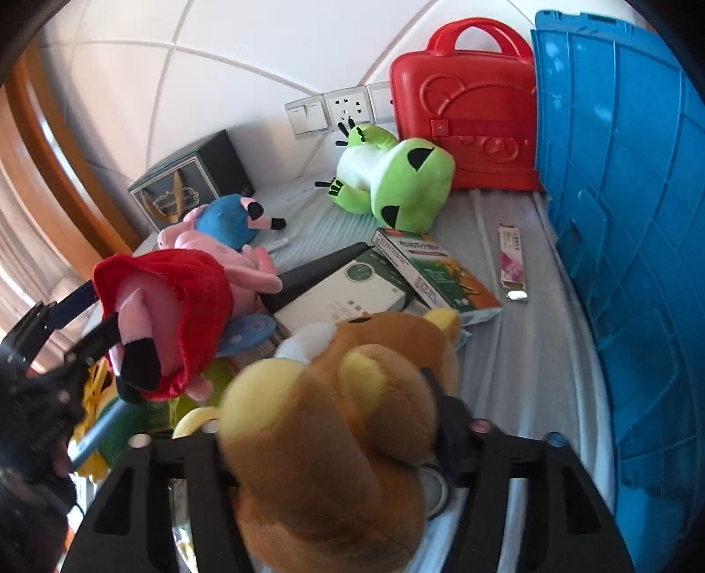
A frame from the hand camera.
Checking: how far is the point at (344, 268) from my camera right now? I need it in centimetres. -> Roughly 29cm.
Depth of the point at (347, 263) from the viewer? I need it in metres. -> Maybe 0.31m.
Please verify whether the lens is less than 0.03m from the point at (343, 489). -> no
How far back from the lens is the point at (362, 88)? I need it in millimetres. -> 389mm.
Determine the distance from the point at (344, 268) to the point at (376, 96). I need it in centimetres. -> My estimate is 36cm.
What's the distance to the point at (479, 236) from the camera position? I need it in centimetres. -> It's roughly 32cm from the lens.
